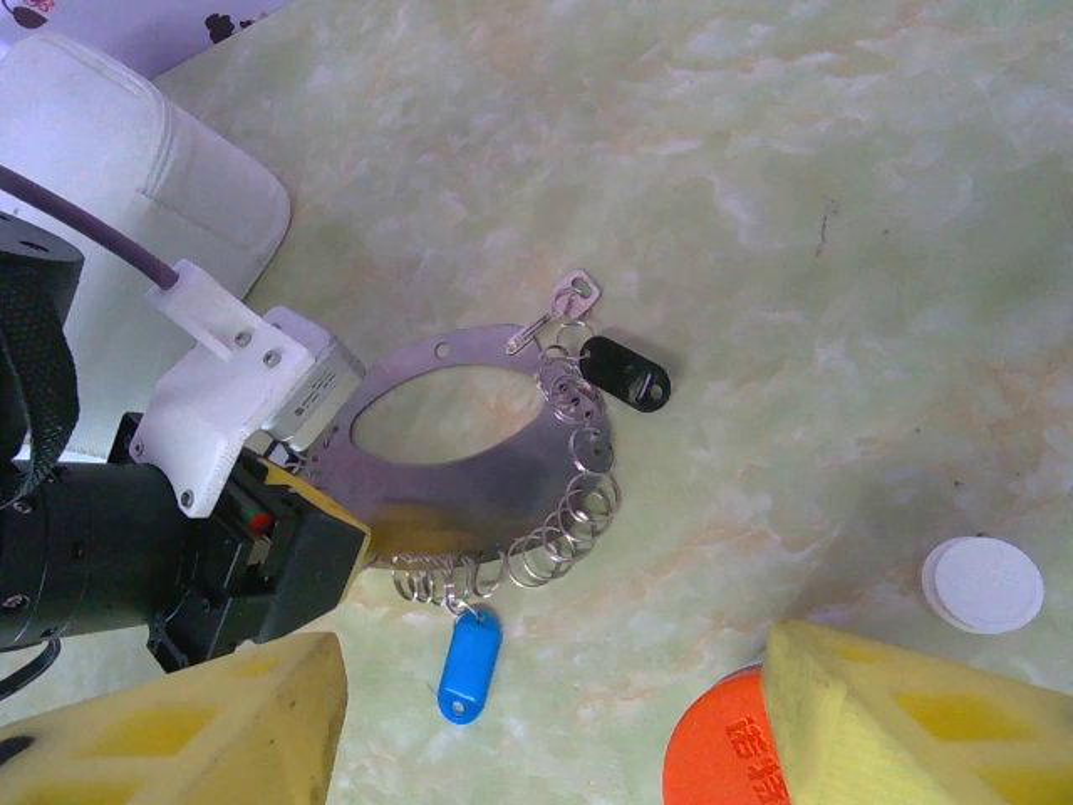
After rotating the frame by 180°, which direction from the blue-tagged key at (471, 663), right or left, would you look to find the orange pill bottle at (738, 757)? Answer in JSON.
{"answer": "left"}

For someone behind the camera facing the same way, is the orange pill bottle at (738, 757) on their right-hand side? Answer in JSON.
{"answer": "yes"}

